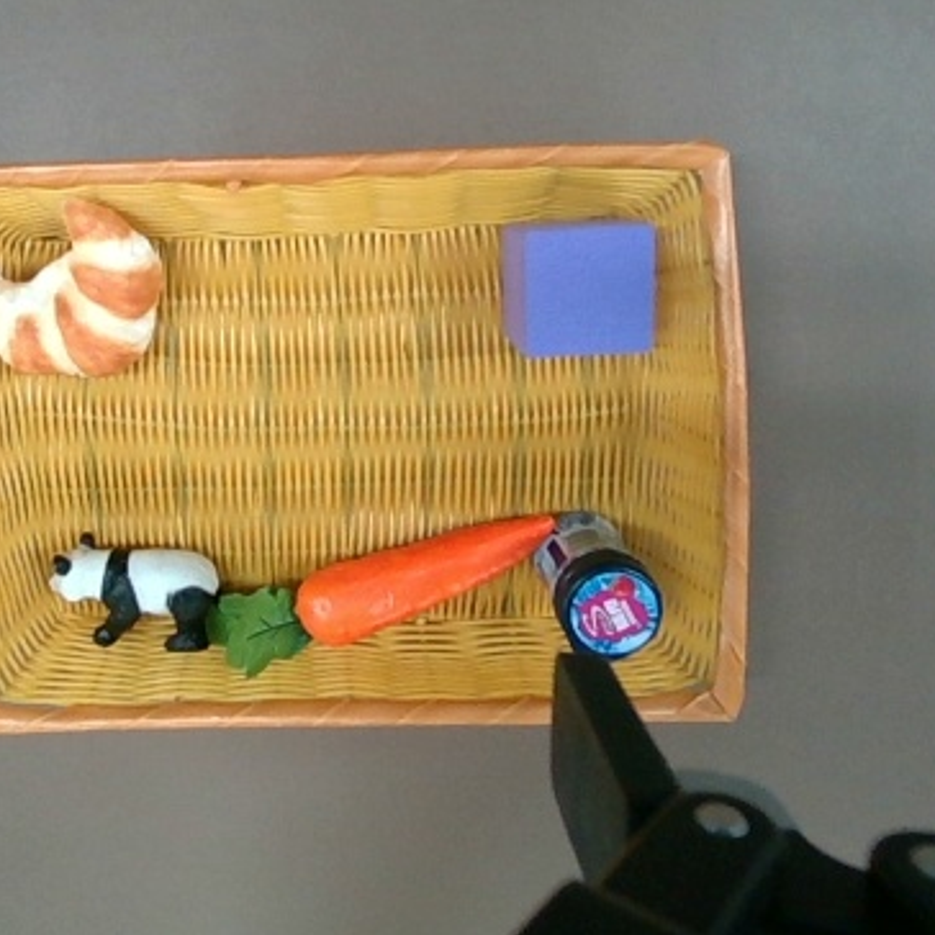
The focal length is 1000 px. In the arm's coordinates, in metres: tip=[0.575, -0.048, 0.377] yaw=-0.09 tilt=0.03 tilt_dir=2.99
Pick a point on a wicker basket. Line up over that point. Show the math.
Wicker basket: at (332, 401)
Where the gripper would land: (324, 389)
Offset right in the image ≈ 0.005 m
Offset up in the image ≈ -0.007 m
Image right, in the arm's axes = (cos(yaw), sin(yaw)) = (cos(-0.09), sin(-0.09)) = (0.996, -0.090)
Image up, in the arm's axes = (-sin(yaw), cos(yaw)) = (0.090, 0.996)
Move = offset right · image right + offset up · image up = 0.005 · (0.996, -0.090) + (-0.007) · (0.090, 0.996) = (0.004, -0.007) m
Target = tip + move = (0.575, -0.048) + (0.004, -0.007) = (0.579, -0.055) m
Length of the move = √(0.004² + (-0.007)²) = 0.008 m
Lined up already (within 0.02 m)? 0.008 < 0.02, so yes
